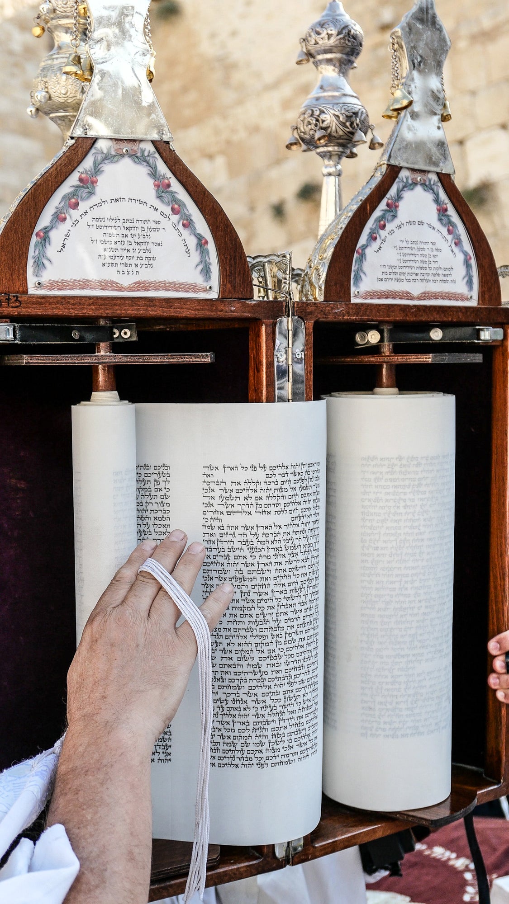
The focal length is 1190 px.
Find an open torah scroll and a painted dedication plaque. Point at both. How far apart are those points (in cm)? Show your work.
Open torah scroll: pixel (283, 595), depth ~ 117.2 cm
Painted dedication plaque: pixel (123, 230), depth ~ 110.1 cm
Difference in the image plane ~ 37.6 cm
Depth difference = 117.2 - 110.1 = 7.1 cm
Total distance = sqrt(difference in the image plane**2 + depth difference**2) = sqrt(37.6**2 + 7.1**2) = 38.3 cm
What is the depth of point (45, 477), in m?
1.274
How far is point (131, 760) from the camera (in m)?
1.023
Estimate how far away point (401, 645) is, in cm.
123.6
